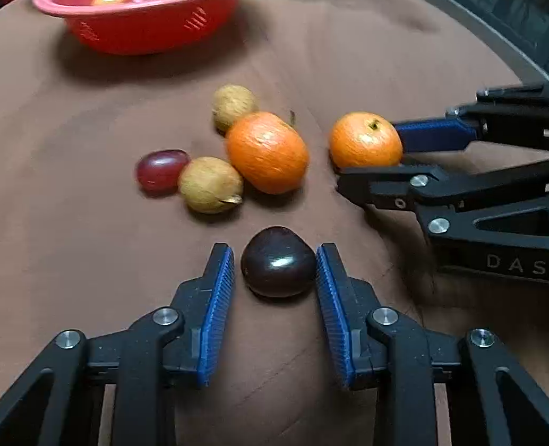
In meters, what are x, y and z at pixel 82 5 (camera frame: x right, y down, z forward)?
(-0.191, -0.203, 0.223)

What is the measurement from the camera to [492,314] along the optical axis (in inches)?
5.82

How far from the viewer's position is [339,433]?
0.117 metres

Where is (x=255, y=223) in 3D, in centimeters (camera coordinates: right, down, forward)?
(-0.9, 0.0, 16.4)

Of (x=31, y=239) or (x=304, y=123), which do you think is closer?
(x=31, y=239)

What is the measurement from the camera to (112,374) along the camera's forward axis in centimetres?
6.7

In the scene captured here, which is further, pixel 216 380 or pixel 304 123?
pixel 304 123

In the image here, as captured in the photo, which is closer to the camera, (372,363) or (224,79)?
(372,363)

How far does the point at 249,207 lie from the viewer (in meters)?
0.169

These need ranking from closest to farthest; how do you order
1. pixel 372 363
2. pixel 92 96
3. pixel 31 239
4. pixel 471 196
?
pixel 372 363
pixel 471 196
pixel 31 239
pixel 92 96

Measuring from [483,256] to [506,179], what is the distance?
31mm

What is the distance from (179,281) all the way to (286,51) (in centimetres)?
20.4

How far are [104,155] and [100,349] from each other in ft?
0.451

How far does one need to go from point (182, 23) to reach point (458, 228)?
0.684ft

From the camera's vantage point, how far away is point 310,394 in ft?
0.413

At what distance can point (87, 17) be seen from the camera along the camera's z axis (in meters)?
0.154

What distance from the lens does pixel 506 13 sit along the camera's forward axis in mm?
1591

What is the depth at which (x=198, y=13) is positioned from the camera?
0.186 metres

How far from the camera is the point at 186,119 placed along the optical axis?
0.194m

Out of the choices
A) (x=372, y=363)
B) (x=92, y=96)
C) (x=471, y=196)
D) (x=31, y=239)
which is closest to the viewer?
(x=372, y=363)

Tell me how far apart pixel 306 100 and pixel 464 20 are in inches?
94.13

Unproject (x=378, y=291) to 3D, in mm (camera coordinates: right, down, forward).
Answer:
(50, 34, 151)

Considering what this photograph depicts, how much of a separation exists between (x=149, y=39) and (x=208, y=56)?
0.176 feet
